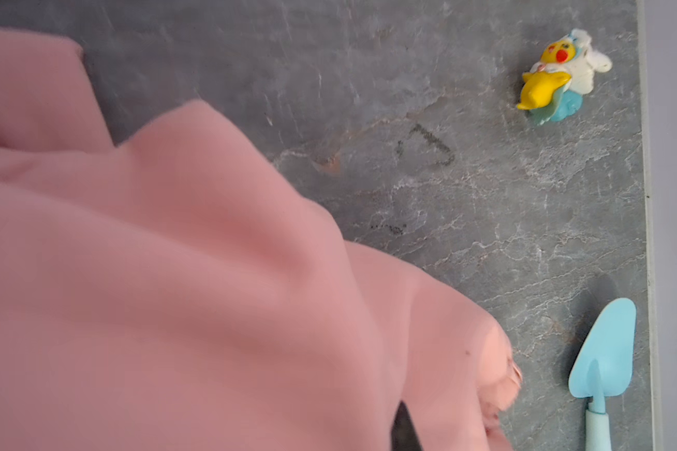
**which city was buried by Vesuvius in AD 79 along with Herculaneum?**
Pompeii

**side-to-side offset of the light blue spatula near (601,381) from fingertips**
0.200 m to the right

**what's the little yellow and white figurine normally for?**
Play or decoration

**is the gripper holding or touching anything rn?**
A dark tip at the bottom edge is up against pink fabric in view, but I can't tell if it's actually touching or gripping it.

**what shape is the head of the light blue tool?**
Elongated with a rounded end

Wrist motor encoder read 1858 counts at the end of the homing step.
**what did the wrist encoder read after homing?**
It read 1858 counts.

